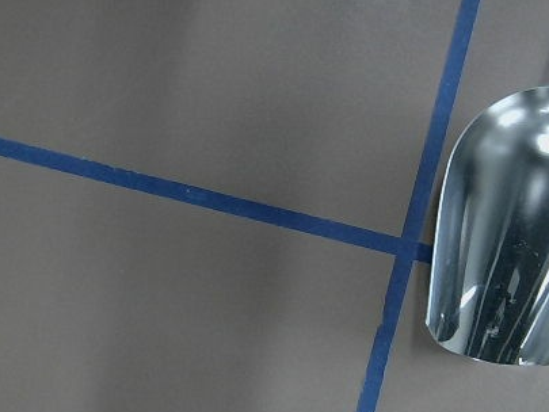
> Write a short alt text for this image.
A shiny curved metal piece over a grey surface with crossing blue lines.
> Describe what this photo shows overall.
The photo looks at a plain grey-brown surface marked with two blue lines that cross each other. A shiny, curved metal object sits at the right side and is partly cut off by the edge of the frame.
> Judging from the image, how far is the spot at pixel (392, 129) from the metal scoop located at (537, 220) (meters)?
0.092 meters
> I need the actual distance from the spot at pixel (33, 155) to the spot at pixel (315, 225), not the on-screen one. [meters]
0.164 meters
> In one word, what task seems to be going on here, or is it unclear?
Unclear
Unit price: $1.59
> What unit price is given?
The unit price given is $1.59.
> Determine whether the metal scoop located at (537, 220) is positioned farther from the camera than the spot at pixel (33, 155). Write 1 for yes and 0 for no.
0
